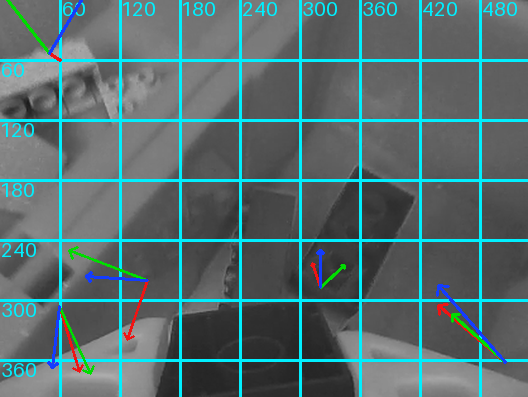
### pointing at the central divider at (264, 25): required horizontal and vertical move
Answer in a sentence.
Pointing the fingers straight at the central divider at (264, 25) calls for a shift of 0 cm to the right and 4 cm up.

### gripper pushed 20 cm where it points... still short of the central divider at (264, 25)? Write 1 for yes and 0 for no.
0

